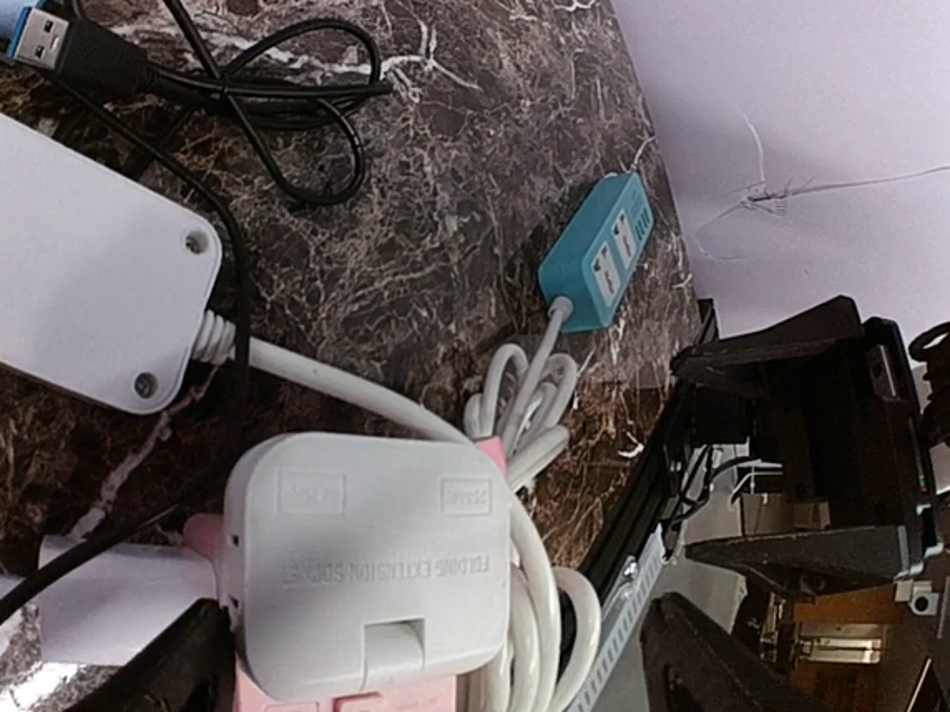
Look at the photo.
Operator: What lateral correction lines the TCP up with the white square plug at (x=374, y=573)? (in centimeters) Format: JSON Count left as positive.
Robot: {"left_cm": 1.5}
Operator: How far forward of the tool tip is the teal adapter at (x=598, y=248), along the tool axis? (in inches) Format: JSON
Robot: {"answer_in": 10.8}
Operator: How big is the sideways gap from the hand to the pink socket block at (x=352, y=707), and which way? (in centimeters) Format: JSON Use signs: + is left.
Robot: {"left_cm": 2.1}
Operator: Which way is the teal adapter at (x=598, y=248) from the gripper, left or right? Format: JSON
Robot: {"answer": "right"}
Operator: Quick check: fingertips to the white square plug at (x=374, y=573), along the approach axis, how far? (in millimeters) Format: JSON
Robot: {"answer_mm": 16}
